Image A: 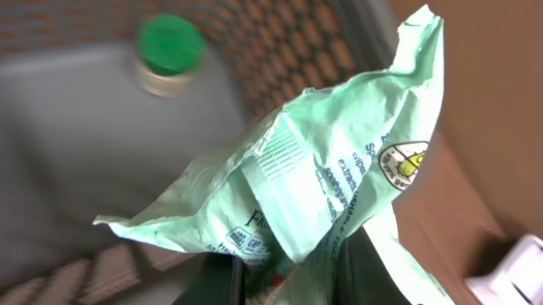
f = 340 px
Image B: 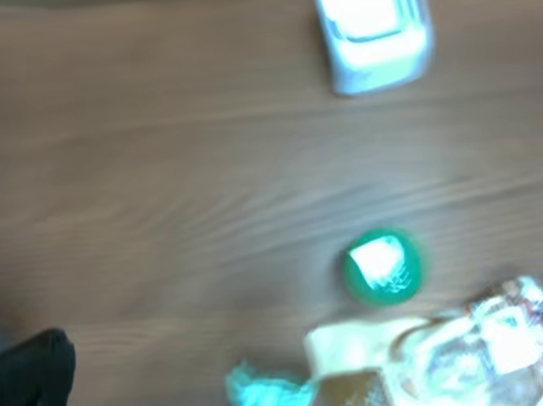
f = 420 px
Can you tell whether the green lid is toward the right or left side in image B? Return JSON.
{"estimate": "right"}
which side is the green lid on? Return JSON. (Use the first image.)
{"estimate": "left"}
